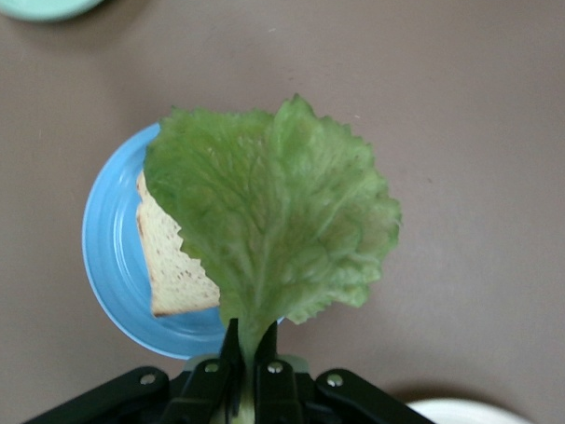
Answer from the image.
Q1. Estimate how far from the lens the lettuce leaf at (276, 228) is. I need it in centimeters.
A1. 15.1 cm.

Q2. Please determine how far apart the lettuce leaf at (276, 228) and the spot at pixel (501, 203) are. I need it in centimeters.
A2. 21.1 cm.

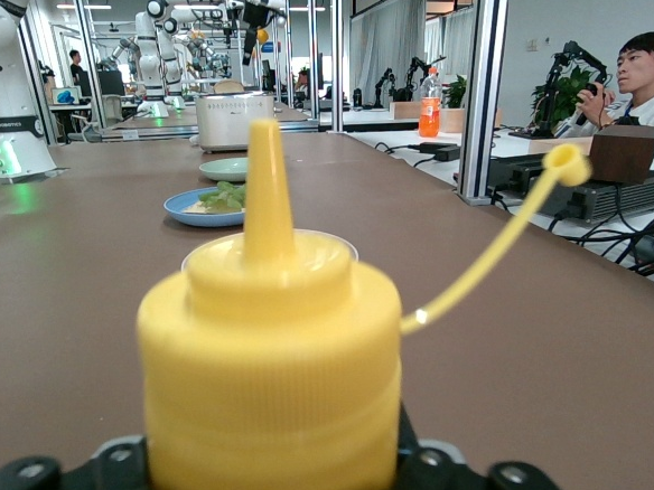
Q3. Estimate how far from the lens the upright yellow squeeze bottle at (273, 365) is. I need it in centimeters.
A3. 8.0 cm.

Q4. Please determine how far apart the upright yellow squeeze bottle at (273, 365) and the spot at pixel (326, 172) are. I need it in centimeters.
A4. 100.8 cm.

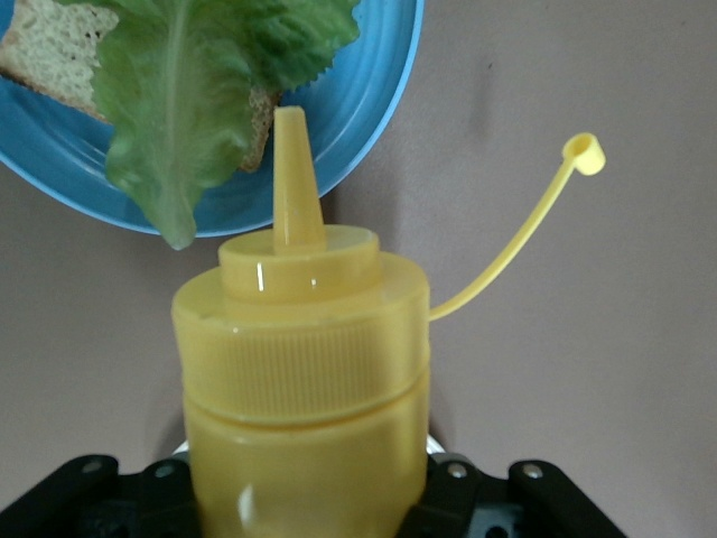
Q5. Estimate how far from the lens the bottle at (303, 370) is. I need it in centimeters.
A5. 7.7 cm.

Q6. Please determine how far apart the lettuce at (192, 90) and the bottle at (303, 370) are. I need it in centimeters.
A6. 13.7 cm.

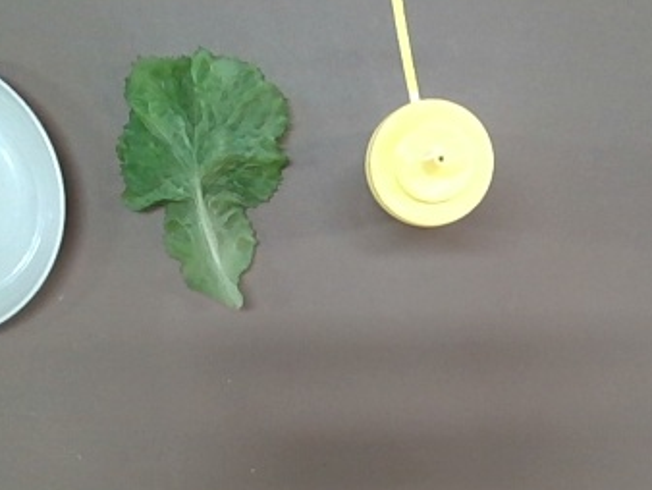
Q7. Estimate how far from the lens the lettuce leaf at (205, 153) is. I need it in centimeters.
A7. 52.0 cm.

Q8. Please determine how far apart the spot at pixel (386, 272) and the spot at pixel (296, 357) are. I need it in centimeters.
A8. 9.1 cm.

